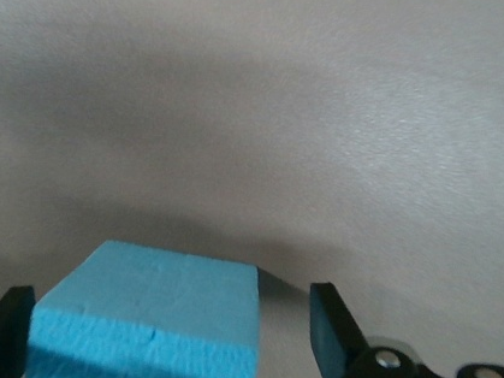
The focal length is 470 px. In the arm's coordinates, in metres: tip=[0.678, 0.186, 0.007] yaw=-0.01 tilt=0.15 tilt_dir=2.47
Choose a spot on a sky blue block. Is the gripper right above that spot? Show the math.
Sky blue block: pixel (148, 319)
Going straight down, the gripper lands at: (174, 290)
Offset right in the image ≈ 0.001 m
Offset up in the image ≈ 0.009 m, ignoring height (the point only appears below the landing spot because of the viewpoint)
Image right, in the arm's axes = (cos(yaw), sin(yaw)) = (cos(-0.01), sin(-0.01)) = (1.000, -0.010)
Image up, in the arm's axes = (-sin(yaw), cos(yaw)) = (0.010, 1.000)
Move = offset right × image right + offset up × image up = 0.001 × (1.000, -0.010) + 0.009 × (0.010, 1.000) = (0.001, 0.009) m
New position = tip + move = (0.678, 0.186) + (0.001, 0.009) = (0.679, 0.195) m
Distance to move = √(0.001² + 0.009²) = 0.009 m
Lined up (within 0.02 m)? 0.009 < 0.02, so yes
